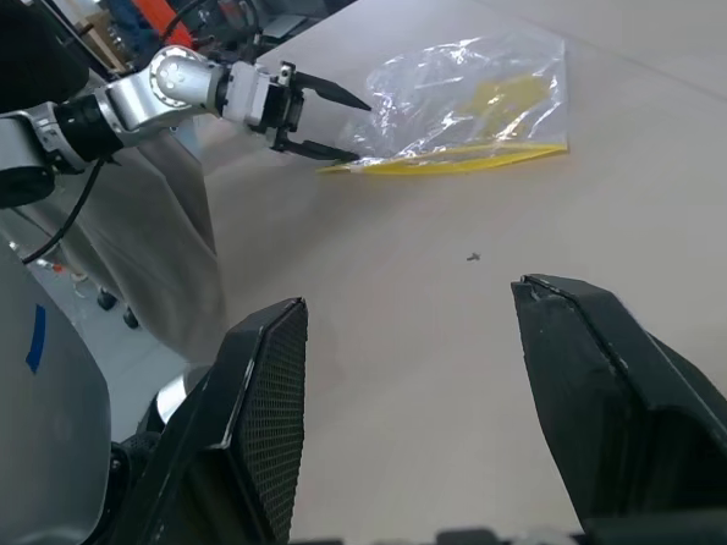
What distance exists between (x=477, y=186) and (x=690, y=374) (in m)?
0.310

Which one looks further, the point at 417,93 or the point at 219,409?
the point at 417,93

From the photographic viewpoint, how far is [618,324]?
6.9 cm

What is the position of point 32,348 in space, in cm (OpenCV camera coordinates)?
(-18.1, 4.2, 26.3)

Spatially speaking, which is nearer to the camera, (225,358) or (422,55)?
(225,358)

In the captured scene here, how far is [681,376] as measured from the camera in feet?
0.203

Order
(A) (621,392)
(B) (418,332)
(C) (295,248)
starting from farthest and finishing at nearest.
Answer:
(C) (295,248) → (B) (418,332) → (A) (621,392)

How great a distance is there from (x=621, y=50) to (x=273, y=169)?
329 millimetres

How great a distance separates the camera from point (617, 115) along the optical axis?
34.8 centimetres

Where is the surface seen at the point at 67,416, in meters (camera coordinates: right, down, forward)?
(-0.169, 0.082, 0.275)

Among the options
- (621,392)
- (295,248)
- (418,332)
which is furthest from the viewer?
(295,248)

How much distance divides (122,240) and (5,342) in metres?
0.753

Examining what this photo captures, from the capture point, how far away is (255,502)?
6.5 cm

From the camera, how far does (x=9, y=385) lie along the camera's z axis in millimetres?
238

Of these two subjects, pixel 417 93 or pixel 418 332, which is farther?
pixel 417 93

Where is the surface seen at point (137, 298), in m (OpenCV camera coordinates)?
(-0.474, 0.055, 1.012)

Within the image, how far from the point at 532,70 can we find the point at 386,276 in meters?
0.240

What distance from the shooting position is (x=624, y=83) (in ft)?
1.202

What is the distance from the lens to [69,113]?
1.407 ft

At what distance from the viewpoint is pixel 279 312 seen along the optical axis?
3.37 inches

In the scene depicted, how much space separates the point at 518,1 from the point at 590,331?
55.3 centimetres

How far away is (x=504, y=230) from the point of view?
0.323m

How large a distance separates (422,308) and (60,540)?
0.232 meters
